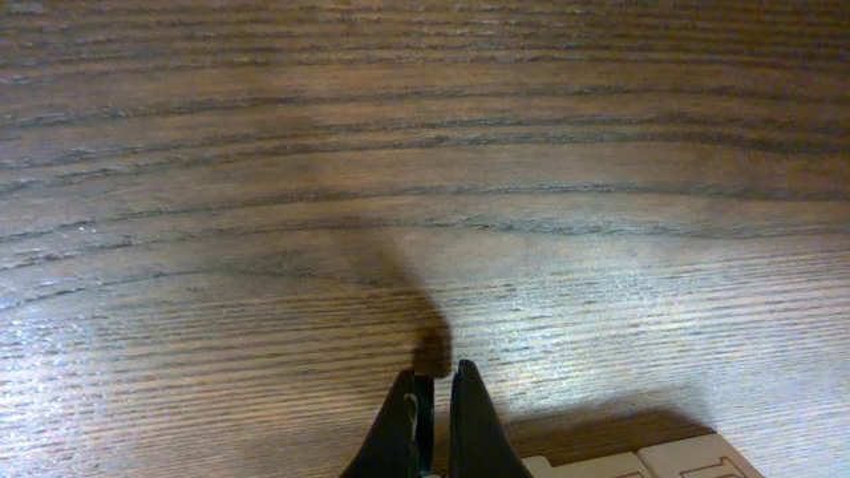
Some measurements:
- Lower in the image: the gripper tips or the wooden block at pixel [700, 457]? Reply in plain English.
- The wooden block at pixel [700, 457] is lower in the image.
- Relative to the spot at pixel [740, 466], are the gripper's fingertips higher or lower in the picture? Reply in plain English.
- The gripper's fingertips are higher in the picture.
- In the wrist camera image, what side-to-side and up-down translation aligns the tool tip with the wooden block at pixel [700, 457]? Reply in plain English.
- 8.2 centimeters right and 4.1 centimeters down in the gripper's own frame.
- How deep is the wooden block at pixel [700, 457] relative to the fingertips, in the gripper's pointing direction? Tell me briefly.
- Estimated 1.5 centimeters.
